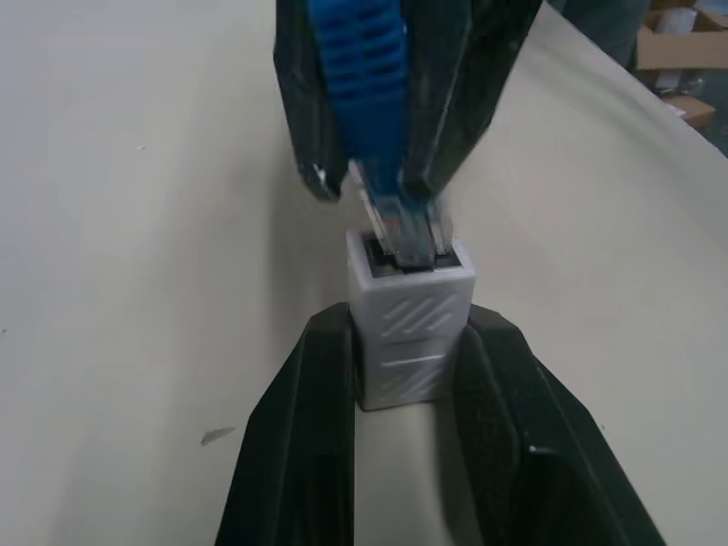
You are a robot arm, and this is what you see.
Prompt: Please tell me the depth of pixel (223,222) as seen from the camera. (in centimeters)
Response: 13.7 cm.

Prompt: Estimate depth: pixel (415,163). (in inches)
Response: 2.5 in.

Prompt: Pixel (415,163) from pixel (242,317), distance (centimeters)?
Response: 6.8 cm.

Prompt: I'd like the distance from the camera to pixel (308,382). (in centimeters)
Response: 6.8 cm.

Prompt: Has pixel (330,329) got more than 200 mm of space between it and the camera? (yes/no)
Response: No.

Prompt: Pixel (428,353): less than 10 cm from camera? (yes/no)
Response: Yes.

